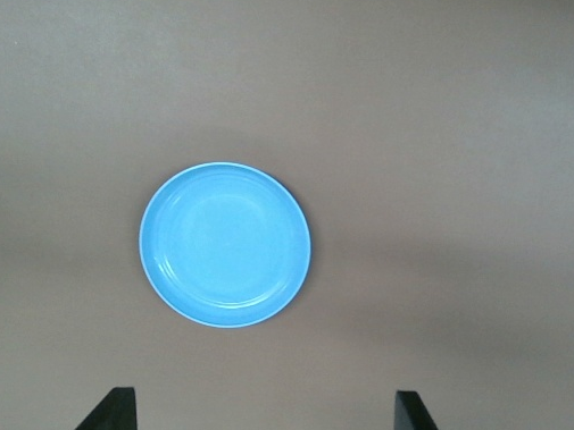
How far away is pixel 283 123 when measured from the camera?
50.7cm

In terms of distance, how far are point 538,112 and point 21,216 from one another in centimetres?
61.8

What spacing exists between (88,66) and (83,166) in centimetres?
11.2

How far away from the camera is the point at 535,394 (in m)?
0.55

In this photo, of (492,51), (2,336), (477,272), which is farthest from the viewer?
(2,336)

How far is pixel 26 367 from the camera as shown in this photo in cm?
56.9

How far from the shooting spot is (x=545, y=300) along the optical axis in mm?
530

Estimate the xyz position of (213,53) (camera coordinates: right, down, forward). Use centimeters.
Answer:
(-8.2, -17.8, 49.7)

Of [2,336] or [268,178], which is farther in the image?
[2,336]

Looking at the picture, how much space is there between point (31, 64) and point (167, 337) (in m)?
0.36

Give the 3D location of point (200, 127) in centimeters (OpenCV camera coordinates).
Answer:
(-9.9, -10.0, 51.1)

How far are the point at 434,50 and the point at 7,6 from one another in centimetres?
47.0

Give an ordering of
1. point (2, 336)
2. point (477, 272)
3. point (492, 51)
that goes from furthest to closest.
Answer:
point (2, 336) → point (477, 272) → point (492, 51)

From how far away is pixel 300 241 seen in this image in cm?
51.2

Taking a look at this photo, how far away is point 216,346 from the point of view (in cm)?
55.5

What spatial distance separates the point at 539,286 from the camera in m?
0.53

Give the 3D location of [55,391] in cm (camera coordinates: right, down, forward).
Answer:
(-30.8, 23.5, 57.4)

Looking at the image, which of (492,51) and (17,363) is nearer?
(492,51)

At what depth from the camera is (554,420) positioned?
555 millimetres

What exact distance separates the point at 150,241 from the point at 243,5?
28.4 cm

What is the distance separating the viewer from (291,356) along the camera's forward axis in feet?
1.82

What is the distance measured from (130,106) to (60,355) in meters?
0.33
